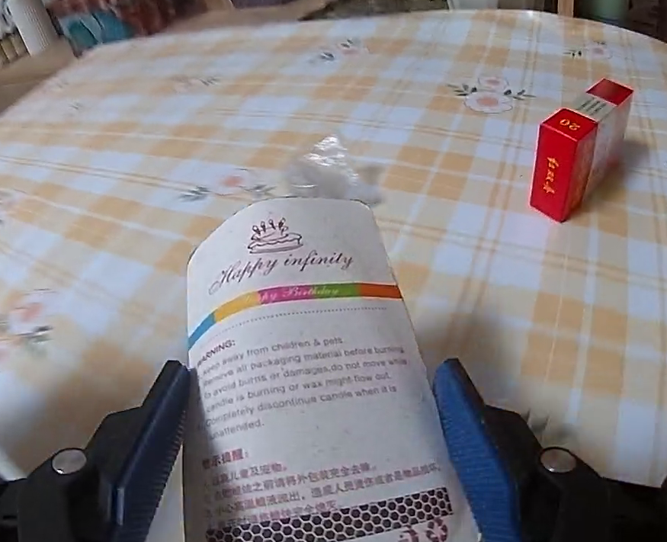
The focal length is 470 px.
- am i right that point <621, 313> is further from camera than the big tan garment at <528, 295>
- I'd need a view that shows the big tan garment, and this one doesn't.
- Please tell me the depth of the red cigarette box at <581, 154> as seen from the camera. I need it in cm. Reply in plain English.
- 21.8cm, roughly.
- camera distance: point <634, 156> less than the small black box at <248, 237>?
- There isn't a small black box in this view.
- What is the depth value of point <104, 540> (cm)? Reply in plain English.
- Close to 6.1cm.
- Please tell me the depth of the white paper candle packet at <306, 375> as seen from the camera. I need it in cm. Reply in plain English.
- The white paper candle packet at <306, 375> sits about 10.8cm away.
